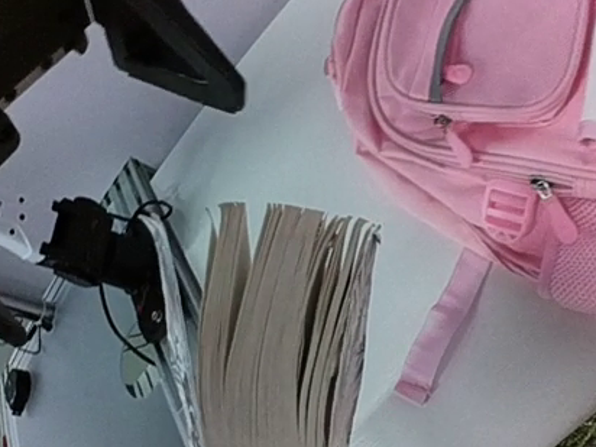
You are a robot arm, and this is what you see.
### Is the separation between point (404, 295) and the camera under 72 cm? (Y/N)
Y

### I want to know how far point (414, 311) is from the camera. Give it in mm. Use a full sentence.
Point (414, 311) is at a depth of 364 mm.

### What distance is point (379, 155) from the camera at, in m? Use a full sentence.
The estimated depth of point (379, 155) from the camera is 0.370 m.

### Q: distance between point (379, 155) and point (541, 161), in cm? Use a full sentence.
Between point (379, 155) and point (541, 161), the distance is 12.9 cm.

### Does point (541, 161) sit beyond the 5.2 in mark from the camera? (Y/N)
Y

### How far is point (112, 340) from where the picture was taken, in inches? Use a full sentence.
Point (112, 340) appears at a camera distance of 24.3 in.

